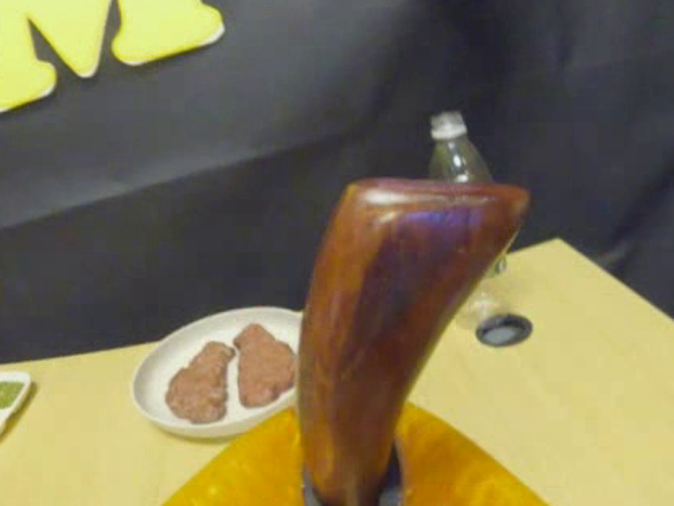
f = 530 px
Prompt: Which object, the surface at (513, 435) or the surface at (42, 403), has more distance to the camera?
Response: surface at (42, 403)

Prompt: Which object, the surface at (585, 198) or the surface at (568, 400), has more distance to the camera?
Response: surface at (585, 198)

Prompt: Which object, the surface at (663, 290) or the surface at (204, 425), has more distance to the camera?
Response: surface at (663, 290)

